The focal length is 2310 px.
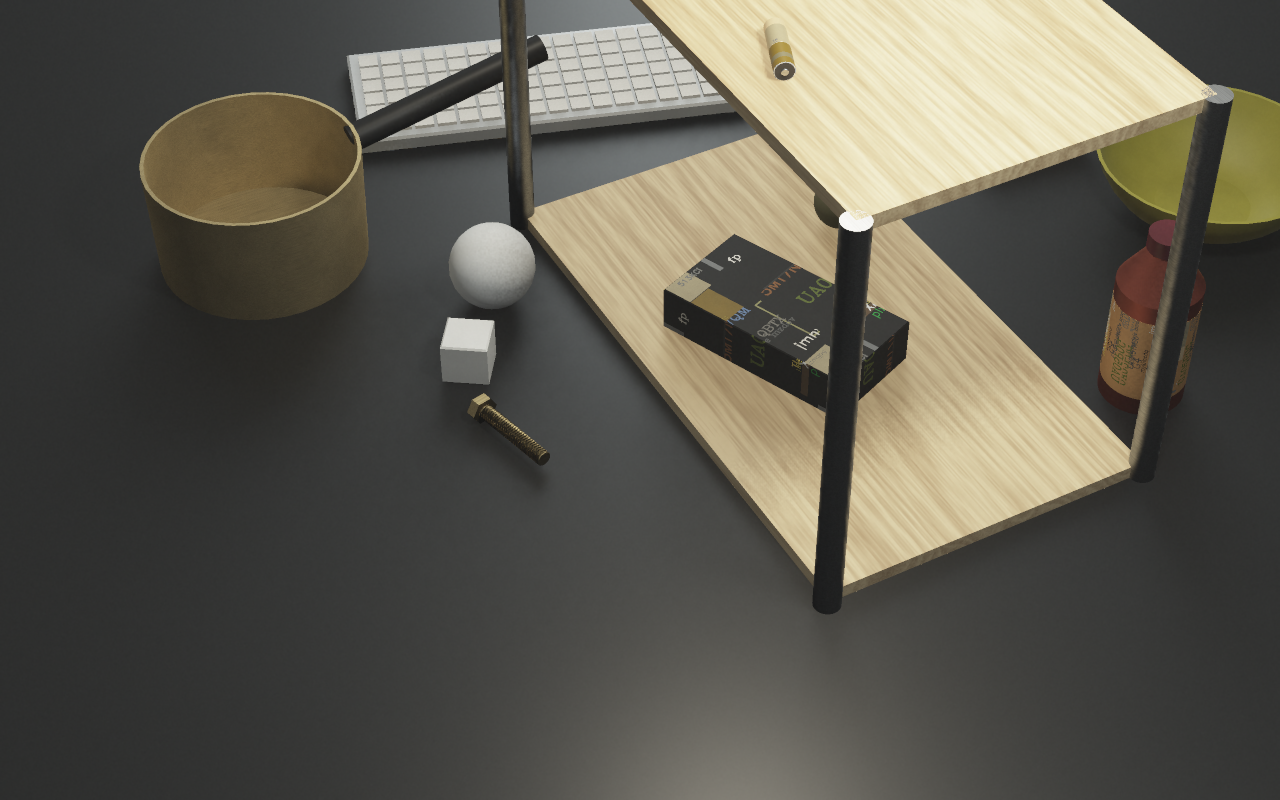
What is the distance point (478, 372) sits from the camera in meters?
1.72

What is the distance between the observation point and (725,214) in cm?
185.6

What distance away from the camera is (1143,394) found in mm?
1598

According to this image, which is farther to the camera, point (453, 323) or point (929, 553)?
point (453, 323)

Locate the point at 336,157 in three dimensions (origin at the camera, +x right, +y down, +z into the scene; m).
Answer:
(-0.243, -0.194, 1.847)

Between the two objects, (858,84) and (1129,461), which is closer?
(858,84)

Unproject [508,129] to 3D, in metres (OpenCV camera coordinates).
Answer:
(-0.102, -0.211, 1.795)

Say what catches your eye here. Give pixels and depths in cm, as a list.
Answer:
- cube [468,351]: 170.2 cm
- ball [492,265]: 174.1 cm

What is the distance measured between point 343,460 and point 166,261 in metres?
0.24

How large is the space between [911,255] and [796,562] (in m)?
0.34

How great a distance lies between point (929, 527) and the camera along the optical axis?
1.60 metres

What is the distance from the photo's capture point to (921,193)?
1.36 metres

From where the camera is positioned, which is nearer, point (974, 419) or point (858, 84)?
point (858, 84)

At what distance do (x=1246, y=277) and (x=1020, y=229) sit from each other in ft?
0.59

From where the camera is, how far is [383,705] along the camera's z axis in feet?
4.92

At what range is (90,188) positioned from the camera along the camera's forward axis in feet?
6.24

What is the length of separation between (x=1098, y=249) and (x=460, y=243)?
0.51m

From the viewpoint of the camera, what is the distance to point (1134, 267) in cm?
163.8
